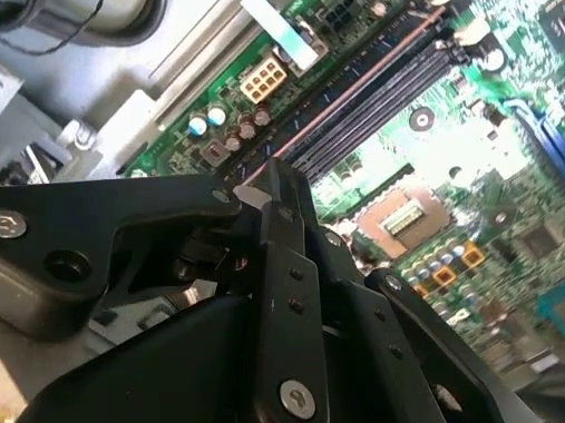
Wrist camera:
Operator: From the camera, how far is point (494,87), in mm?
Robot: 202mm
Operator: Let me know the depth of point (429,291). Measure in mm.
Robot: 259mm
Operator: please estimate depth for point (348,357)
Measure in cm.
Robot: 9cm
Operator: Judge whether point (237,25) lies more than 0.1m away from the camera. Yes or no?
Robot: Yes
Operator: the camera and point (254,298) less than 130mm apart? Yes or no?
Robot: Yes
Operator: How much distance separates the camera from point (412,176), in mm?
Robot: 222mm
